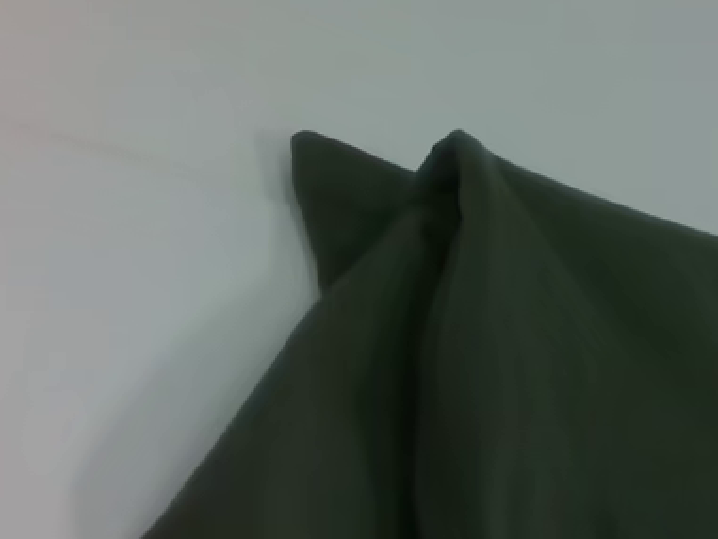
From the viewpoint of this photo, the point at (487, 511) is 23.7 cm away.
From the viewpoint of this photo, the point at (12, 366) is 22.9 cm away.
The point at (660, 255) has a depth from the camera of 32.6 cm.
